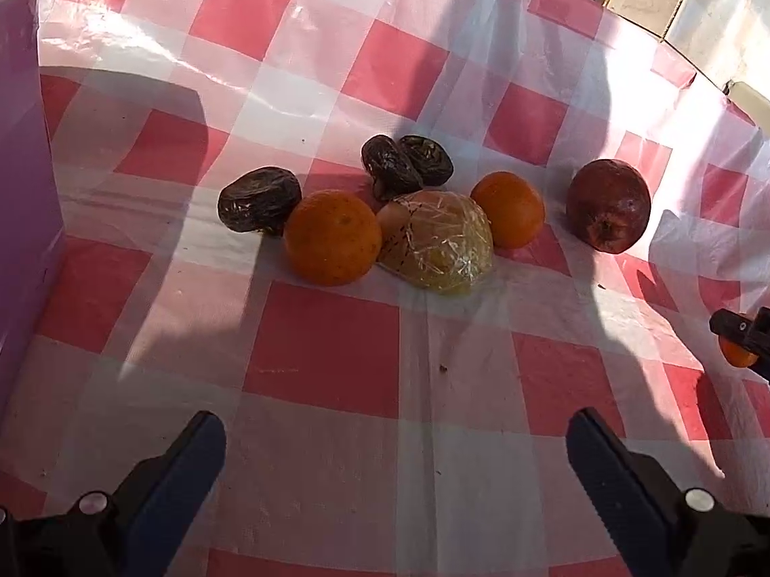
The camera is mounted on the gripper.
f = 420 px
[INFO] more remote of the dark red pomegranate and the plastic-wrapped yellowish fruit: the dark red pomegranate
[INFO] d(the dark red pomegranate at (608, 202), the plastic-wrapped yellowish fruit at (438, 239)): 14 cm
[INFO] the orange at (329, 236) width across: 4 cm
